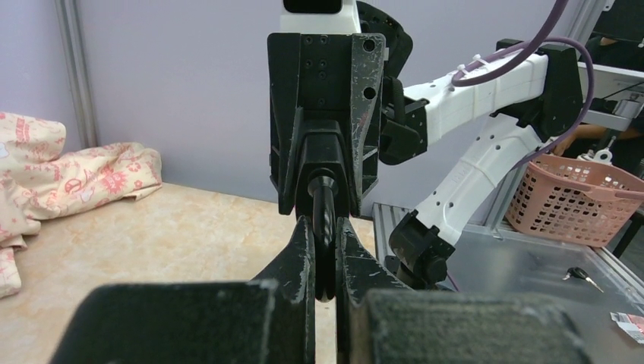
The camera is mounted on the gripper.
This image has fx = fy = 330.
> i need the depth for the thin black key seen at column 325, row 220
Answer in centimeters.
I'd say 12.7 cm.
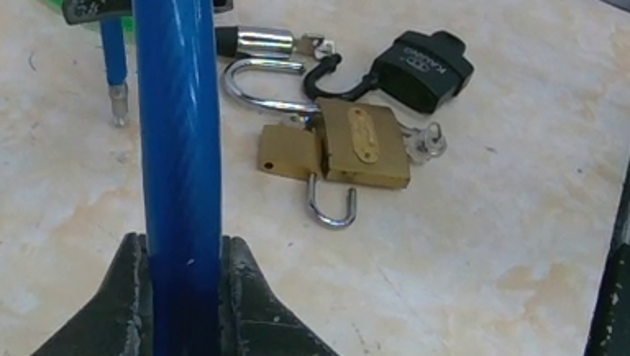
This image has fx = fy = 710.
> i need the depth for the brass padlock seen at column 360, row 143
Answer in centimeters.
I'd say 43.7 cm.
